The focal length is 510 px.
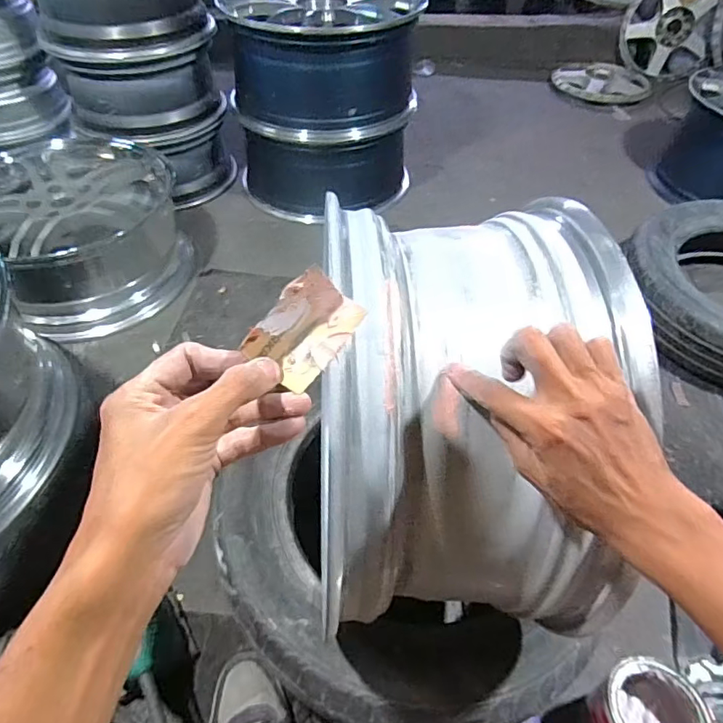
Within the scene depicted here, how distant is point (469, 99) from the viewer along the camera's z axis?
1.820 m

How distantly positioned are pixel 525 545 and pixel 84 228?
41.03 inches

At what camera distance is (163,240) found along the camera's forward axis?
1171 millimetres

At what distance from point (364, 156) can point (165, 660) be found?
1299 mm

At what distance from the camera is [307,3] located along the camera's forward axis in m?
1.223

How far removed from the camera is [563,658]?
58.3cm

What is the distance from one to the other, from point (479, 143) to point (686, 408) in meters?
1.105

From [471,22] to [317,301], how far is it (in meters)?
2.370

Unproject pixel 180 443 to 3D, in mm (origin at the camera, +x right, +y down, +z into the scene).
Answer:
(-86, 39, 242)

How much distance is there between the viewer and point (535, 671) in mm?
568

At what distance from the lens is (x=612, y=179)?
1444 mm

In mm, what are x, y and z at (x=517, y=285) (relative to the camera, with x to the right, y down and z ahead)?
(130, -64, 435)

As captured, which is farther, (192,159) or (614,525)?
(192,159)

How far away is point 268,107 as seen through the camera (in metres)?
1.284

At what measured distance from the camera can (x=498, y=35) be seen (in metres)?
2.153

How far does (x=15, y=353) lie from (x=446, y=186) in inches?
48.49

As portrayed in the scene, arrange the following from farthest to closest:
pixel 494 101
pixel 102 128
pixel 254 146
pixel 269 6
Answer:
1. pixel 494 101
2. pixel 254 146
3. pixel 102 128
4. pixel 269 6

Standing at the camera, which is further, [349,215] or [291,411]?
[349,215]

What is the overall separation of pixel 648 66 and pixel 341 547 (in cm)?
230.0

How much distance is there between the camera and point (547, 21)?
6.737 feet

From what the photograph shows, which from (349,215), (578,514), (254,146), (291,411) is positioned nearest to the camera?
(291,411)

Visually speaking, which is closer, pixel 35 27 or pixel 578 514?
pixel 578 514

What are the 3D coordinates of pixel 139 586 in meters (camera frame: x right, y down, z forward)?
(-0.100, 0.101, 0.230)
